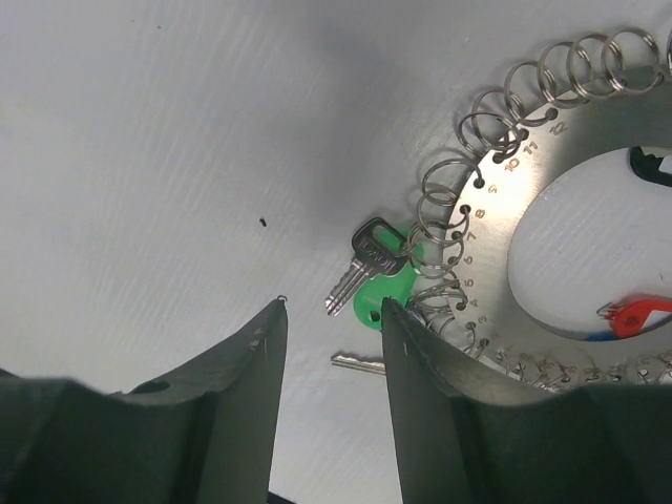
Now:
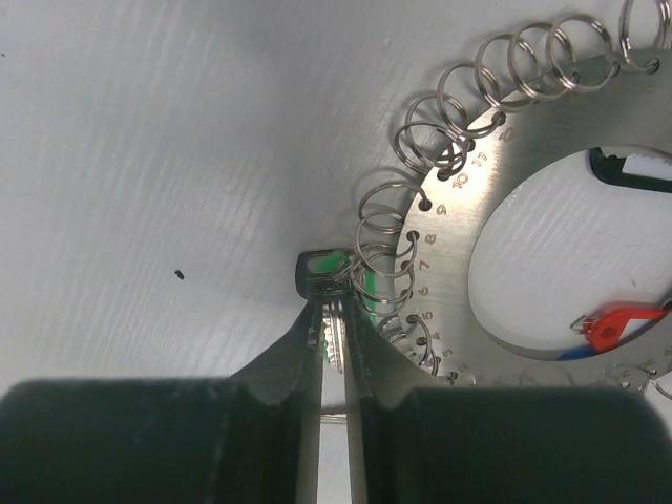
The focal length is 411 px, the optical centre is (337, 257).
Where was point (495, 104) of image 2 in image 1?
[551, 99]
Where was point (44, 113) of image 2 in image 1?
[180, 76]
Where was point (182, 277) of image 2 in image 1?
[264, 225]
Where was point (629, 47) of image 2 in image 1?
out of view
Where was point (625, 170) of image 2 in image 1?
[661, 169]
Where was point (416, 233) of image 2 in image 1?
[468, 207]
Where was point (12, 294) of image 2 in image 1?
[125, 224]
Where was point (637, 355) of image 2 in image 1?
[658, 346]
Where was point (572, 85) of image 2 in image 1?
[621, 87]
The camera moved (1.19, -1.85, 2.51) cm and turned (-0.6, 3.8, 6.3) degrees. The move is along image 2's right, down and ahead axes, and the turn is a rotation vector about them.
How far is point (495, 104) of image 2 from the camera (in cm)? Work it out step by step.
Match in image 1: (551, 99)
Lens distortion: small
With the camera's turn undone = (551, 99) rotated by (0.6, -3.8, -6.3) degrees = (500, 78)
Disparity in y = 78 − 104 = -26 px
Pixels from centre = 78 − 257 = -179 px
Depth = (focal length × move down − pixels from centre × move ahead) / disparity = (411 × (-1.85) − (-179) × 2.51) / (-26) = (-760.35 − (-449.29)) / (-26) = -311.06 / (-26) = 12.0 cm
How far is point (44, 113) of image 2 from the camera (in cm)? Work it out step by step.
Match in image 1: (180, 76)
Lens distortion: small
With the camera's turn undone = (180, 76) rotated by (0.6, -3.8, -6.3) degrees = (127, 86)
Disparity in x = 127 − 44 = 83 px
Pixels from centre = 127 − 337 = -210 px
Depth = (focal length × move right − pixels from centre × move ahead) / disparity = (411 × 1.19 − (-210) × 2.51) / 83 = (489.09 − (-527.1)) / 83 = 1016.19 / 83 = 12.2 cm
